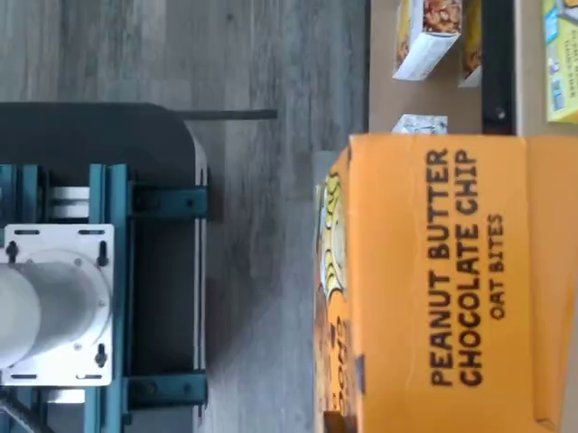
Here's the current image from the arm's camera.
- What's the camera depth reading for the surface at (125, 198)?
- 65.8 cm
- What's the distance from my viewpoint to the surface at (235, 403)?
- 102.7 cm
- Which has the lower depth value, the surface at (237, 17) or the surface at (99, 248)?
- the surface at (99, 248)
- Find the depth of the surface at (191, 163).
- 72.7 cm
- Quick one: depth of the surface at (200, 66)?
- 107.9 cm
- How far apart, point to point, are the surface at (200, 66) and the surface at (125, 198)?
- 50.7 cm
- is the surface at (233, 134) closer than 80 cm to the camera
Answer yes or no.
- no
